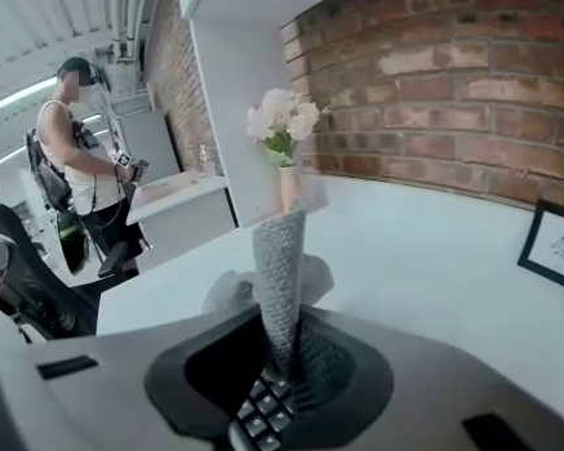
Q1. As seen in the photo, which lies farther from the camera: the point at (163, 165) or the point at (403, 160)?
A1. I think the point at (163, 165).

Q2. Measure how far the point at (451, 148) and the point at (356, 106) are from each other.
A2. Best guess: 0.241 metres.

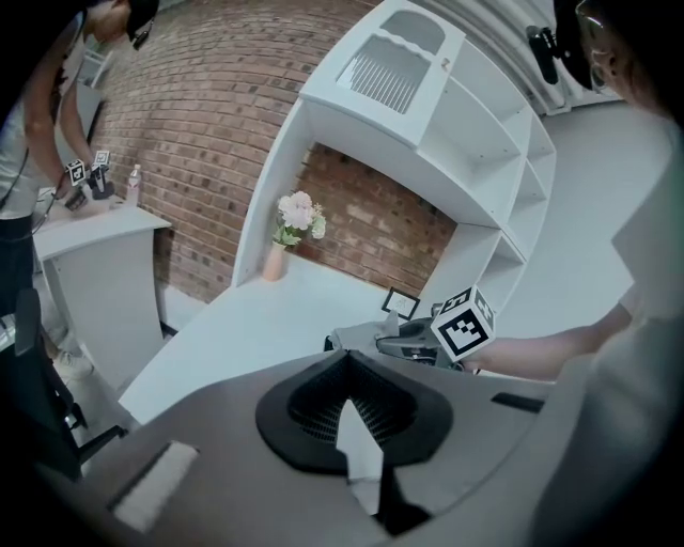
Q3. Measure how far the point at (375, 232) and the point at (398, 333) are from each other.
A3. Best guess: 0.503 metres.

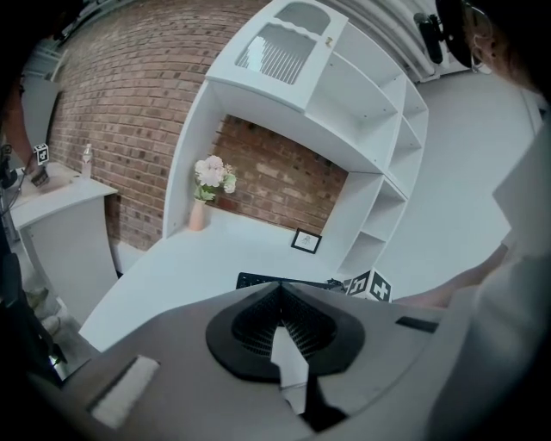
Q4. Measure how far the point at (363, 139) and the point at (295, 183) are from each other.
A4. Best guess: 0.446 metres.

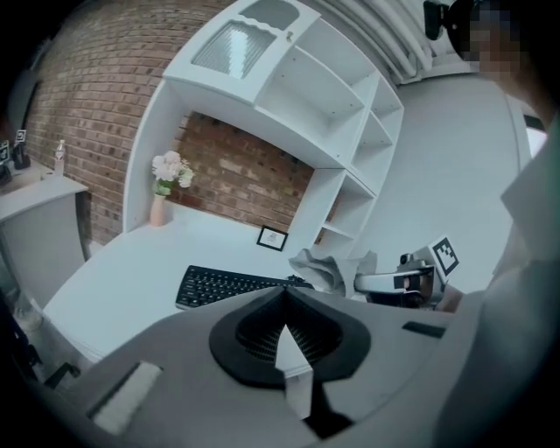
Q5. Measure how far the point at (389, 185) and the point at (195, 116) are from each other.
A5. Best guess: 1.332 metres.

